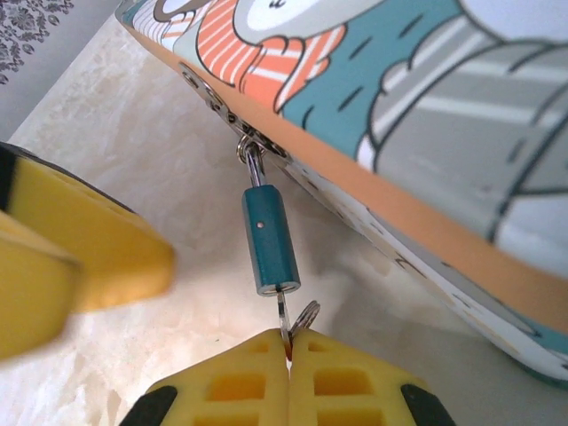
What is the depth value of the surface at (123,56)?
(1) 0.372 meters
(2) 0.261 meters
1
Could you estimate how much farther the surface at (118,321) is from the camera than the surface at (122,414)?
(1) 0.010 meters
(2) 0.017 meters
(3) 0.028 meters
3
Tell me how far into the scene the surface at (56,398) sits, measured from the camera.
(1) 0.095 meters
(2) 0.413 meters
(3) 0.155 meters
(4) 0.253 meters
3
What's the z-distance of the surface at (401,350) from the camera?
(1) 0.153 meters
(2) 0.091 meters
2
